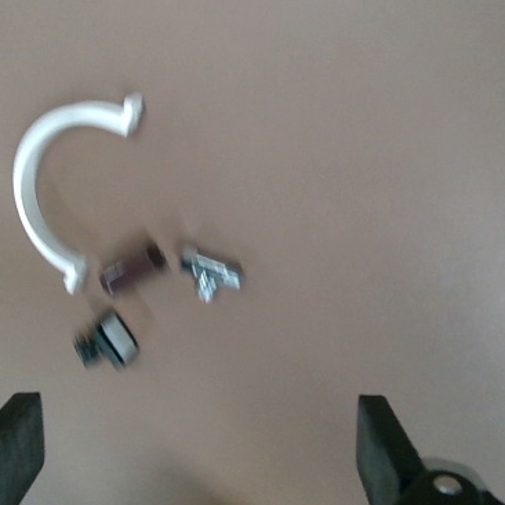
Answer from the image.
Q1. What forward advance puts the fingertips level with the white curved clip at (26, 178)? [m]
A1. approx. 0.355 m

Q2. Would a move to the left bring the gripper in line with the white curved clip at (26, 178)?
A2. yep

